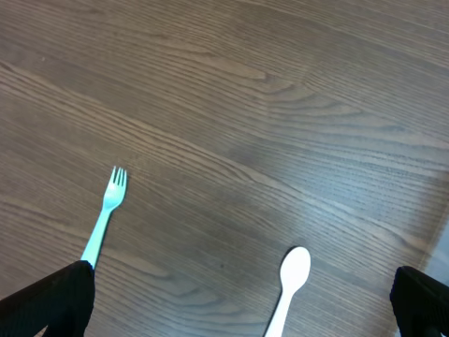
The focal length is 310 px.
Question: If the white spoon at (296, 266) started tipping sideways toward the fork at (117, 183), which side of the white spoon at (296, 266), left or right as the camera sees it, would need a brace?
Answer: left

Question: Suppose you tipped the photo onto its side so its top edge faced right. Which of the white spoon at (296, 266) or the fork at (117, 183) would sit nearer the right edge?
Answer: the fork

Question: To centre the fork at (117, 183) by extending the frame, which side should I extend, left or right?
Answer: left

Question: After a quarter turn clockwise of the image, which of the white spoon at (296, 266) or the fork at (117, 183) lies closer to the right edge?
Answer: the fork

